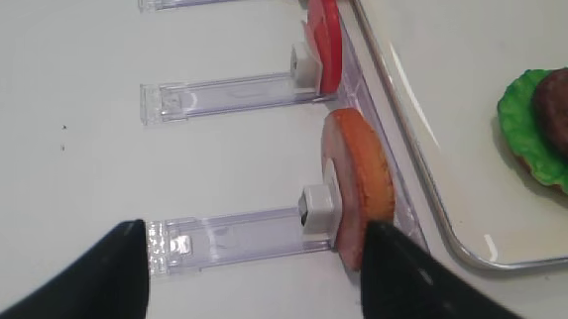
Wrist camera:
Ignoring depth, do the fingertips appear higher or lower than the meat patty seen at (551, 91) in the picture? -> Lower.
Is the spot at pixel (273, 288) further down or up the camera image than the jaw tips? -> Down.
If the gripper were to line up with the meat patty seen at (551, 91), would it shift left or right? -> Right.
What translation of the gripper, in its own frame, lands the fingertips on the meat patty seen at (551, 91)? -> 8.4 inches to the right; 1.3 inches down; 9.0 inches forward.
